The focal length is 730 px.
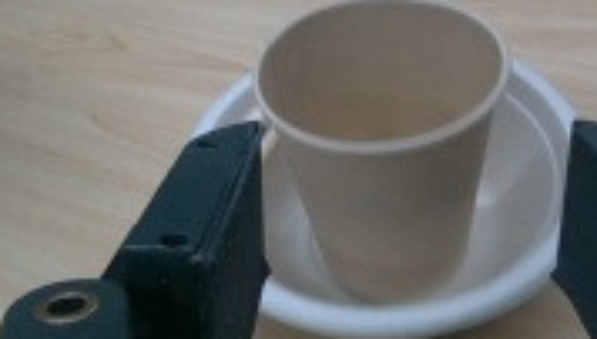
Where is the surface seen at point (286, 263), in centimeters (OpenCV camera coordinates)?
(-0.3, 3.2, 25.7)

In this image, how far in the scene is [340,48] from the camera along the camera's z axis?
0.23 m

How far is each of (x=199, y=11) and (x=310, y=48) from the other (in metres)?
0.18

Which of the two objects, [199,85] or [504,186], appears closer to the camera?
[504,186]

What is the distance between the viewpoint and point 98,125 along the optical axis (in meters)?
0.33

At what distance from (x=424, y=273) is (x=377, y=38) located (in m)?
0.08

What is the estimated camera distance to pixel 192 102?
33.7cm

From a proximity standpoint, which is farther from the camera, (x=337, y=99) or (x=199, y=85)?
(x=199, y=85)

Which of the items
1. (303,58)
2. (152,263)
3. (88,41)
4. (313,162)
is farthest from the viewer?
(88,41)

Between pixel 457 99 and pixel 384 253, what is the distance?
0.05 meters

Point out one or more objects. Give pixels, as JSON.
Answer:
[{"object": "bowl", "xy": [494, 266]}, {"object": "cup", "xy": [384, 139]}]

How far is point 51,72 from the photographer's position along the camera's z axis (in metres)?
0.37

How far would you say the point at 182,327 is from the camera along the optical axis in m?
0.07

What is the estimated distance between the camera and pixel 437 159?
7.52 inches

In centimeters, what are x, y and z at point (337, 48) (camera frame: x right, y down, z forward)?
(1.3, -3.9, 23.3)

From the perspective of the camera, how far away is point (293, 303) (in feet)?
0.68

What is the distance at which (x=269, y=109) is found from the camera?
0.679ft
